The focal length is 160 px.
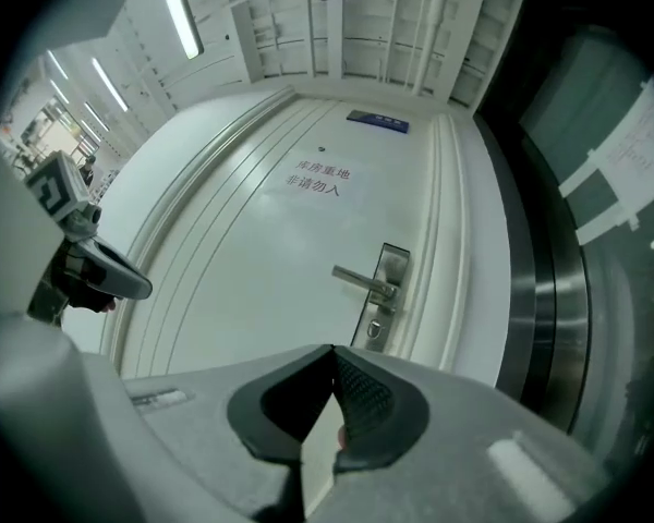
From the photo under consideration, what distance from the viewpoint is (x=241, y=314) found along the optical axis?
1.199ft

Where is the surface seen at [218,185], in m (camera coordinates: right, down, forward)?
(-0.406, -0.280, 0.521)

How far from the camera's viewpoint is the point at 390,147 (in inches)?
20.85

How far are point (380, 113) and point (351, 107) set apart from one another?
16.4 cm

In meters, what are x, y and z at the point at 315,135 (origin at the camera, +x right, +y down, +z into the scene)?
(-0.052, -0.519, 0.580)

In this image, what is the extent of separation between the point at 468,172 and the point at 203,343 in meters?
0.975

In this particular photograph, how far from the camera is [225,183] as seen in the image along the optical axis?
0.521 meters

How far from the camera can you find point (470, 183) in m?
0.402

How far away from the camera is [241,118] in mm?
612

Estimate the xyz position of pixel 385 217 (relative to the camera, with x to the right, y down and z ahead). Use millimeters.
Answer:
(158, -121, 422)

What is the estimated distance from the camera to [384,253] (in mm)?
385

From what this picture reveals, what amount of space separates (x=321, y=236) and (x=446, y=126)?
83.1 cm

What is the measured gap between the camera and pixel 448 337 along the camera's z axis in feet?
0.860

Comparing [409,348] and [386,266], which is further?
[386,266]

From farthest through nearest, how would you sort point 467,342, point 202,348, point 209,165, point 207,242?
point 209,165
point 207,242
point 202,348
point 467,342

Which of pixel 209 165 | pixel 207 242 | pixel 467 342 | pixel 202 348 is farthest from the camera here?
pixel 209 165

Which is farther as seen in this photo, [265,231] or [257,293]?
[265,231]

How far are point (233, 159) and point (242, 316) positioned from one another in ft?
2.029

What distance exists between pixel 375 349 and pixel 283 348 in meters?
0.197

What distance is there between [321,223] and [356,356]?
0.376 meters

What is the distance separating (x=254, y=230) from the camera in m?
0.439

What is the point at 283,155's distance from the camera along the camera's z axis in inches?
21.44

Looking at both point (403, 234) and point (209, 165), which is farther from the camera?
point (209, 165)
